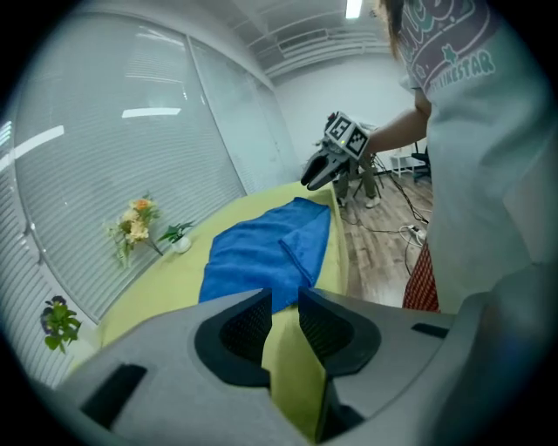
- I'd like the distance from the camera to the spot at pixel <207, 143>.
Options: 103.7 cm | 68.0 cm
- 68.0 cm
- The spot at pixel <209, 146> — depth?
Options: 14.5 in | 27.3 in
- 27.3 in
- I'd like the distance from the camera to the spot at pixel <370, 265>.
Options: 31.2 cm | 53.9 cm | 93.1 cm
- 93.1 cm
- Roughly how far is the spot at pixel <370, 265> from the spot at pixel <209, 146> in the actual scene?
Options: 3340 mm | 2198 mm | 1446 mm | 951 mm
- 1446 mm
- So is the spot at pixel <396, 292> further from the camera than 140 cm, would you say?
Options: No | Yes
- No
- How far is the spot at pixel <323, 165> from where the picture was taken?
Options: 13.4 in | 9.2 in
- 13.4 in
